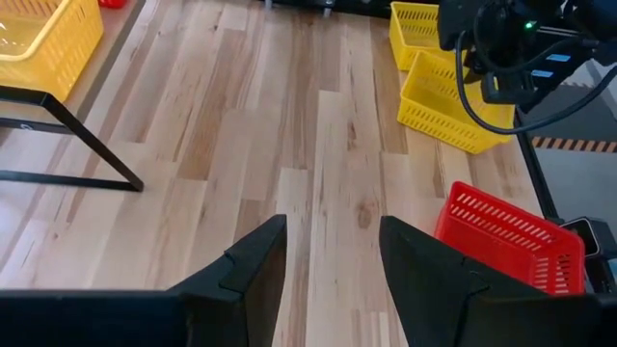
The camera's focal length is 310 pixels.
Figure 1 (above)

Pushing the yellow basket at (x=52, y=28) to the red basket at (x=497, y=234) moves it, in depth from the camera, farther
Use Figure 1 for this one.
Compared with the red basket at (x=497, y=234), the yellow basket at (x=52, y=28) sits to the left in the photo.
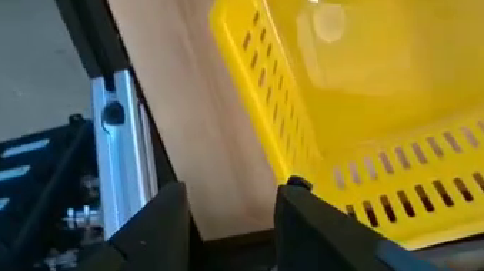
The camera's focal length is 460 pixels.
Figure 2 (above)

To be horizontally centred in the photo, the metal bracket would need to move right.
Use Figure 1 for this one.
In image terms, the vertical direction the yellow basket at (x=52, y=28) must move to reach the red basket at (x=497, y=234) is down.
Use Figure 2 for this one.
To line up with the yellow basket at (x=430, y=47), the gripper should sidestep right.
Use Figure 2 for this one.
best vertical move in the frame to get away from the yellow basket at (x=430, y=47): down
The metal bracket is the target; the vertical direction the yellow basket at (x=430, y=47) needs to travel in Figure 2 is down.
